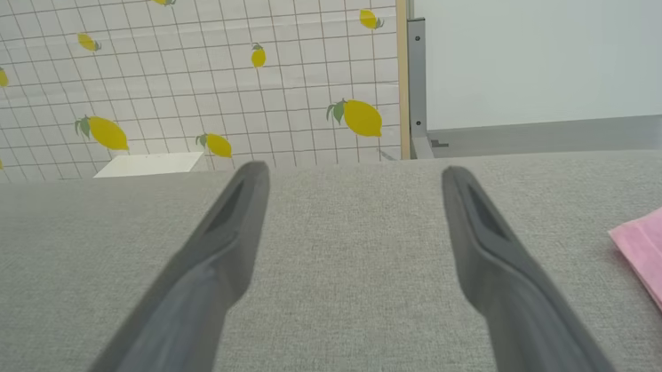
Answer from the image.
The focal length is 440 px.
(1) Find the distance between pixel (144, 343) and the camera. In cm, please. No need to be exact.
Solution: 7 cm
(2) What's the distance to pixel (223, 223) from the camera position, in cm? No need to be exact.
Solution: 9 cm
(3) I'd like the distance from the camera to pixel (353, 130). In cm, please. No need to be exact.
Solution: 93 cm
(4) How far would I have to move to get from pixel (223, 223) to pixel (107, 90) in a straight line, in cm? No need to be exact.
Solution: 99 cm
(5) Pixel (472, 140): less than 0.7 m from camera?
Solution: no
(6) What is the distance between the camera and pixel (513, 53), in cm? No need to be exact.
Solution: 98 cm
